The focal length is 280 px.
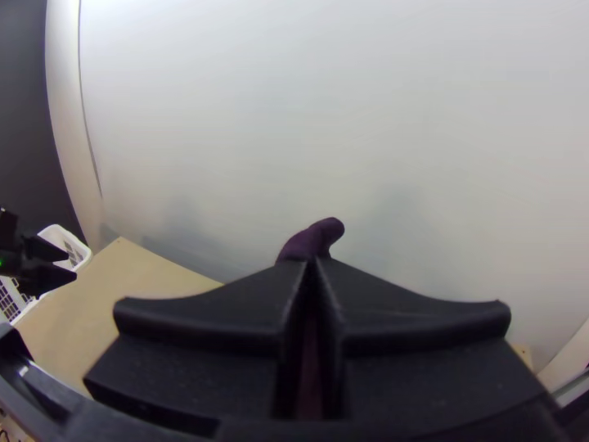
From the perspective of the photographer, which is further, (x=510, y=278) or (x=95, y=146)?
(x=95, y=146)

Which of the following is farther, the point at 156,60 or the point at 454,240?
the point at 156,60

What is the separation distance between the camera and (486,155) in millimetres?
411

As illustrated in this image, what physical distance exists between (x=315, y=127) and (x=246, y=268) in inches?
18.39

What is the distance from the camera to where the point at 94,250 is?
1.437 metres

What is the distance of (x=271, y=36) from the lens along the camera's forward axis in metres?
0.459

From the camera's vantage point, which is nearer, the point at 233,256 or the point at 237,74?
the point at 237,74

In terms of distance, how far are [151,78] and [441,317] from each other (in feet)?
2.700

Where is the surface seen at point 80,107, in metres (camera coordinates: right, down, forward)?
(-0.912, -0.432, 0.850)

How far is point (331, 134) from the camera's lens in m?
0.516

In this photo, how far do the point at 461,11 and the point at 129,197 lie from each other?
1118 millimetres

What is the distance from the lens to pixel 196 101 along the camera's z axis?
603 mm

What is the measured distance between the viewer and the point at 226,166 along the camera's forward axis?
0.656 m

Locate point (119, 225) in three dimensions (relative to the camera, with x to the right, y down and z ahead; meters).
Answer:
(-0.768, 0.041, 1.066)

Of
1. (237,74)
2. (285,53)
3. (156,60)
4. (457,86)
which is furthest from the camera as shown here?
(156,60)

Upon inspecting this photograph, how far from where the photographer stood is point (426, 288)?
0.600 m

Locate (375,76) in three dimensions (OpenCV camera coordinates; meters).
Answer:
(0.140, -0.249, 0.427)

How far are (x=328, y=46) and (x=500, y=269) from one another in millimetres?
595

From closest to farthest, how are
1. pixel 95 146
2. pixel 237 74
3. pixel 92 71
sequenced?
pixel 237 74, pixel 92 71, pixel 95 146

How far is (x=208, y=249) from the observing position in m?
0.838

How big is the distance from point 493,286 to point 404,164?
0.373 meters

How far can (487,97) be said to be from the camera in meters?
0.360

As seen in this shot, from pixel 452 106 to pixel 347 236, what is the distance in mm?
351
